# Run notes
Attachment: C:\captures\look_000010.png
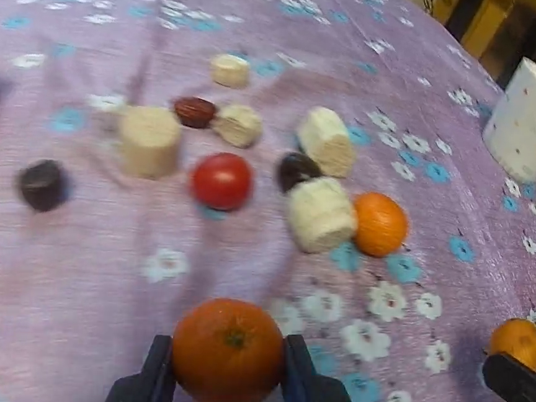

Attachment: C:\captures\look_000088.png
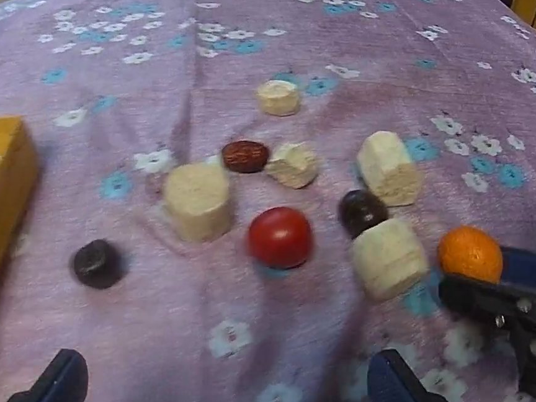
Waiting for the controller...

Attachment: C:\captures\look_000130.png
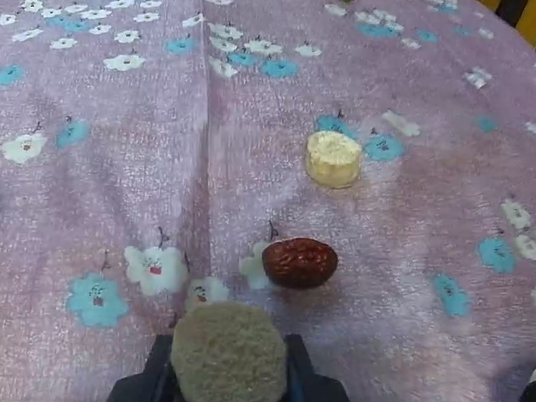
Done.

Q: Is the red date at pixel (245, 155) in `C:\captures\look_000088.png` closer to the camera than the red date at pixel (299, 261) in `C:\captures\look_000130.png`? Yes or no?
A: No.
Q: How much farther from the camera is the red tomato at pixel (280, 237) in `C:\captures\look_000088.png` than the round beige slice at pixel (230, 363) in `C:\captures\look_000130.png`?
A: 0.075 m.
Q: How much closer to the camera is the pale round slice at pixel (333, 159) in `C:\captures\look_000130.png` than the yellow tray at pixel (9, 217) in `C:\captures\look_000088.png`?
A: 0.033 m.
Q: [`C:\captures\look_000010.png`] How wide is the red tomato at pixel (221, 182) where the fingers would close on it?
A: Approx. 0.031 m.
